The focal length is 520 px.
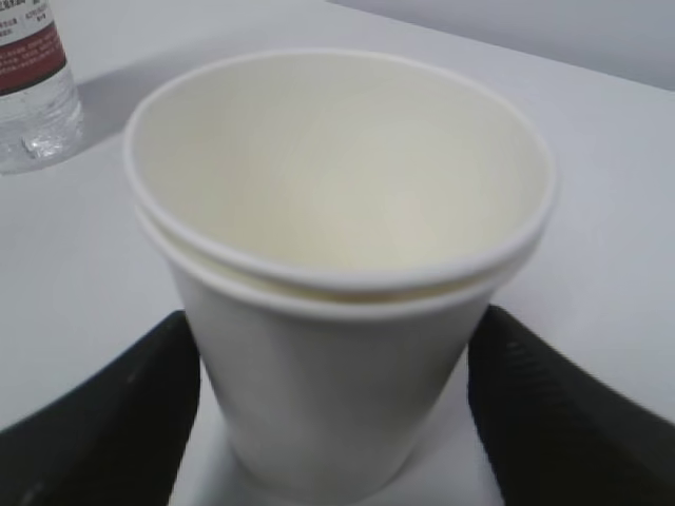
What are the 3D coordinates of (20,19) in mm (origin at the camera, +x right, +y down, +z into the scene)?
(-125, -84, 203)

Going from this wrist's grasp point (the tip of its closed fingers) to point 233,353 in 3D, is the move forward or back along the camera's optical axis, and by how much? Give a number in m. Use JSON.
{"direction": "back", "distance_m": 0.032}

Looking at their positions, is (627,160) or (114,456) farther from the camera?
(627,160)

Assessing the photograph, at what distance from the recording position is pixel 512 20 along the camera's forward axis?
0.384m

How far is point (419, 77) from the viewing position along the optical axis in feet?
0.391

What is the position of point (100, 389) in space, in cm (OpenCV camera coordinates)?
(-3.8, 2.5, 8.4)

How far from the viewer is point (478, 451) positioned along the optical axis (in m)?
0.141

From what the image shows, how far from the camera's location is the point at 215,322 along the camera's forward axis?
85 millimetres

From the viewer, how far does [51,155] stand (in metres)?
0.240

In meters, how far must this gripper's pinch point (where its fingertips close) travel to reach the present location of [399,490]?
0.045

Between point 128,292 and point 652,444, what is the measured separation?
16.4 cm

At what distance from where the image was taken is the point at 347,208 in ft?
0.455

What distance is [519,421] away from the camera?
0.095 metres

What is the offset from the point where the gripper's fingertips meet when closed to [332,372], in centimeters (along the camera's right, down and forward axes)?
(0.0, -0.3, -3.7)

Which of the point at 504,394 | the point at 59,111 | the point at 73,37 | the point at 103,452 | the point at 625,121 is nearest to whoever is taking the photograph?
the point at 103,452

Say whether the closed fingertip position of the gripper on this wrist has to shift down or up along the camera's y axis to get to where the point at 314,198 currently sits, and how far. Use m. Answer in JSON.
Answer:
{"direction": "up", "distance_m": 0.035}

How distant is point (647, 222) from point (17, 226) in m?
0.260

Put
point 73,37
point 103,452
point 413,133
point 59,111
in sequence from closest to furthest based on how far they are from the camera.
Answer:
point 103,452
point 413,133
point 59,111
point 73,37

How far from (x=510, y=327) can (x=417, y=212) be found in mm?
38

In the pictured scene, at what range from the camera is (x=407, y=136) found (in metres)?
0.126

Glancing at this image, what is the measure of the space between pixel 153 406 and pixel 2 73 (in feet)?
0.585

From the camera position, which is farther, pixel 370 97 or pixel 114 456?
pixel 370 97

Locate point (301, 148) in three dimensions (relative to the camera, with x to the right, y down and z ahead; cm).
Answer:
(-1.0, -2.2, 13.0)

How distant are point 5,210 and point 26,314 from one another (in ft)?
0.216

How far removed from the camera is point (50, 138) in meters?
0.235

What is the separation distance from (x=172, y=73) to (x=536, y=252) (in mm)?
242

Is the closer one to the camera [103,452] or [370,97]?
[103,452]
